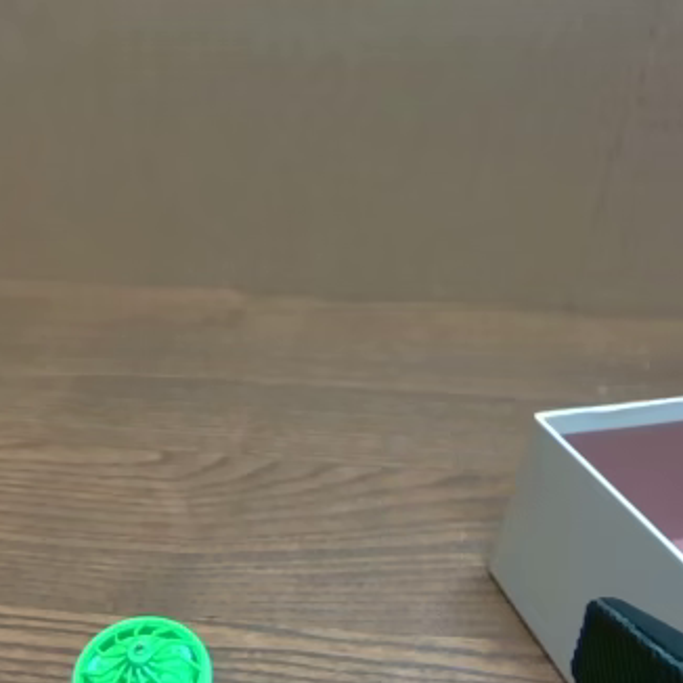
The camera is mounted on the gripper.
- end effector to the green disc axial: 3.9 inches
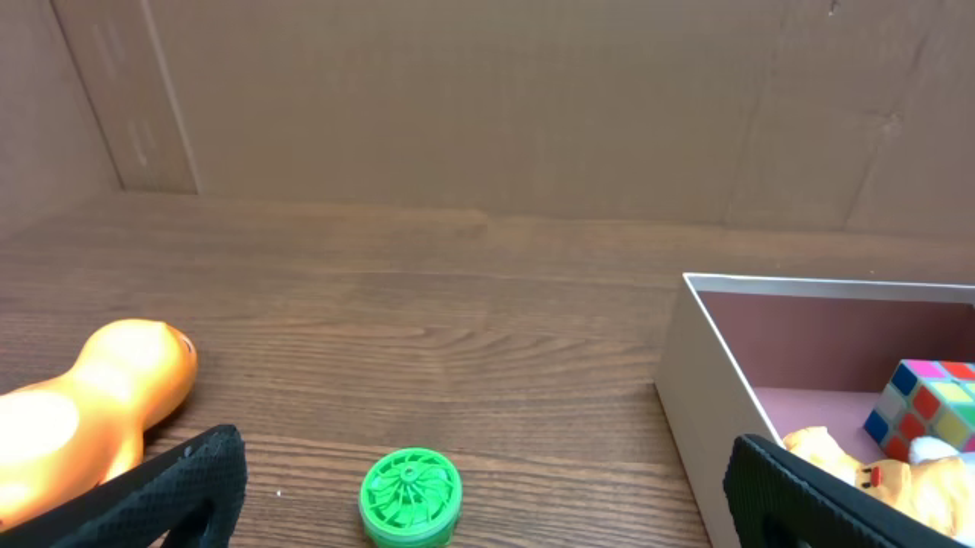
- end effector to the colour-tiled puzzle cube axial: 5.8 inches
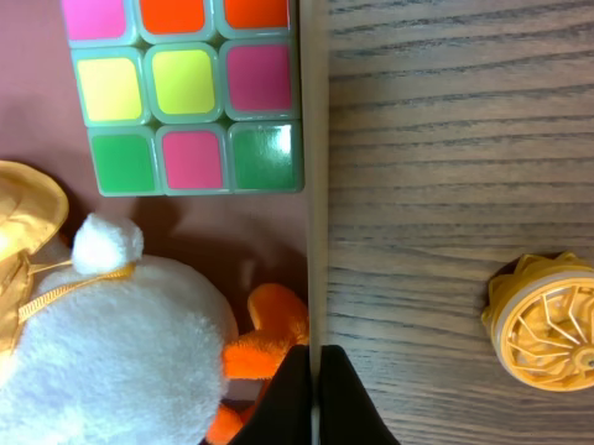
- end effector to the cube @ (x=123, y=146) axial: 1.6 inches
